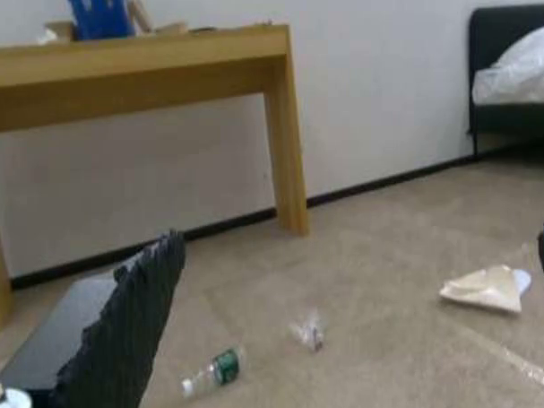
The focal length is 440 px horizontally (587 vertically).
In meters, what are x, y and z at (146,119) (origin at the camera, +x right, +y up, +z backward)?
(-0.632, 0.321, -2.389)

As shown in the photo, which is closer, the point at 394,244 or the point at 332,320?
the point at 332,320

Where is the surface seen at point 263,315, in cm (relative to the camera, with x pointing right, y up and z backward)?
(-2.5, -28.6, -150.1)

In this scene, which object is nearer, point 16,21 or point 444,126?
point 16,21

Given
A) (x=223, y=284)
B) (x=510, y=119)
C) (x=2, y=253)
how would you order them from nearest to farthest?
(x=223, y=284) < (x=2, y=253) < (x=510, y=119)

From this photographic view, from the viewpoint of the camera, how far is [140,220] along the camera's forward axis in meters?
2.394

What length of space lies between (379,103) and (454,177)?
63.0cm

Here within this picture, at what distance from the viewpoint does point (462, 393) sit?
0.941 meters

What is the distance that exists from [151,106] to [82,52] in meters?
0.454

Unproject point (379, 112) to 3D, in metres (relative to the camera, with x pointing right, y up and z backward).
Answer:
(0.709, 0.447, -2.823)

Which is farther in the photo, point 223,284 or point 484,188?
point 484,188

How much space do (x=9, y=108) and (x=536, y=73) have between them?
2.835 meters

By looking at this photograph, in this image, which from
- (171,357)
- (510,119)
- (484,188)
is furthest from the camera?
(510,119)

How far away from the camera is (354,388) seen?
103.9 centimetres

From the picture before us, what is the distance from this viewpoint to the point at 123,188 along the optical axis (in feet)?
7.749

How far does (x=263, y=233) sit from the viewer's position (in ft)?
7.834

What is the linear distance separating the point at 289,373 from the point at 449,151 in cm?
234.6

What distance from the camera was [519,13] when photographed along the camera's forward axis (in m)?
3.147

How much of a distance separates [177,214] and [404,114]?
1.548 metres

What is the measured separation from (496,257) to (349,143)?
4.337 feet

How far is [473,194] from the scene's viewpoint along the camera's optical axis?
2.393 meters

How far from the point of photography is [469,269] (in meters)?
1.515

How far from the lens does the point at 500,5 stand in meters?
3.137
